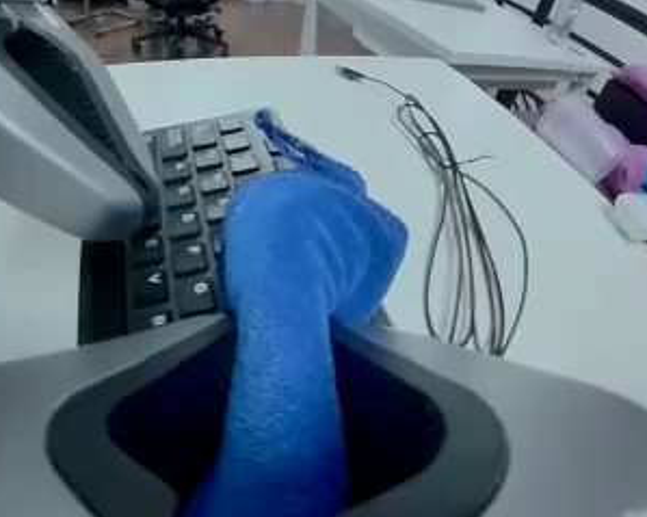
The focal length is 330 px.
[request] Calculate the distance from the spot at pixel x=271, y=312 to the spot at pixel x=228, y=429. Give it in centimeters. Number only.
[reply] 3.4
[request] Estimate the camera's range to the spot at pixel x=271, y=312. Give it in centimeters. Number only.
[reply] 9.8
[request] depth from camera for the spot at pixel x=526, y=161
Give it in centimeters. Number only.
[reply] 28.1
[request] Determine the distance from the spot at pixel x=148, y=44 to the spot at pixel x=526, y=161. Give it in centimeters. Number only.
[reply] 232.0
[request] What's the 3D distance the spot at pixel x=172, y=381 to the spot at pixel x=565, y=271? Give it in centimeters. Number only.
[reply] 24.8
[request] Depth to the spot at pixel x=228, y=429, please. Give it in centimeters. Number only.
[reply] 8.3
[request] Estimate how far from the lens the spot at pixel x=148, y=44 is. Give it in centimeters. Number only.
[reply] 164.8
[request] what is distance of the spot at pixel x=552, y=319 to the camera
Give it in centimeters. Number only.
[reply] 18.9
